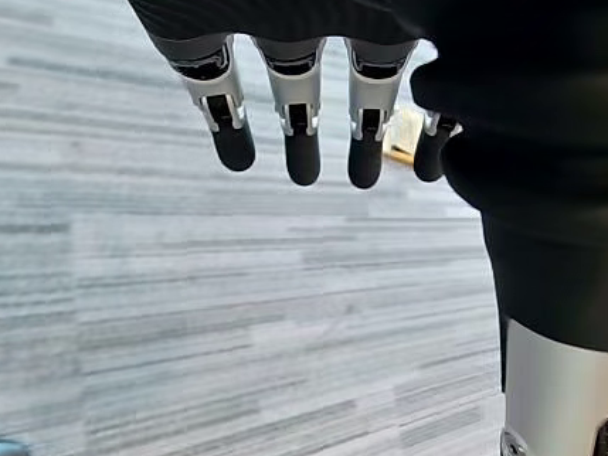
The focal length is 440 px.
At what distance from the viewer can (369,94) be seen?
149 millimetres

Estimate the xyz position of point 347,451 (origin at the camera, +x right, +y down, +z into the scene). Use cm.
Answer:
(6.8, 34.6, 65.8)

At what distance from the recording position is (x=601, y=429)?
56mm

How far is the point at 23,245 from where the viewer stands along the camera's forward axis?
527mm

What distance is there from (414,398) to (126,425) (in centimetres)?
45.7

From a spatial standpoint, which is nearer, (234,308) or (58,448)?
(58,448)

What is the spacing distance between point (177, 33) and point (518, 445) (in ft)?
0.35

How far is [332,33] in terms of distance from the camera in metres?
0.09

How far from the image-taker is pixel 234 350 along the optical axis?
61.1 centimetres

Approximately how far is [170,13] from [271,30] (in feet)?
0.07

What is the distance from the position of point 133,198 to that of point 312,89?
0.49 meters

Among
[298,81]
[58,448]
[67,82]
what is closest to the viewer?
[298,81]

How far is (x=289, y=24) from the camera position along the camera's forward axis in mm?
89

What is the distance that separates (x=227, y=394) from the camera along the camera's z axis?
1.948 ft

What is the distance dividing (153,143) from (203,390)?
0.34 metres

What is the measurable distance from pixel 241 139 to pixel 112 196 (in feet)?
1.51

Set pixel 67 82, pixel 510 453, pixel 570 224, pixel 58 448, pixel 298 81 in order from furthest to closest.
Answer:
pixel 67 82 → pixel 58 448 → pixel 298 81 → pixel 510 453 → pixel 570 224

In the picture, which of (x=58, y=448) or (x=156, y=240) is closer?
(x=58, y=448)

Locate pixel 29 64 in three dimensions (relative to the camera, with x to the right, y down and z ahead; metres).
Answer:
(-0.330, -0.195, 0.577)

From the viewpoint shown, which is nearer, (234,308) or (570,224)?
(570,224)

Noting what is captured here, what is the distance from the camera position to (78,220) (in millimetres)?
560

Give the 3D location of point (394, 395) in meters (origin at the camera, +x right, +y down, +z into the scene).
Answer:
(0.153, 0.284, 0.718)

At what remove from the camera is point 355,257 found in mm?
740
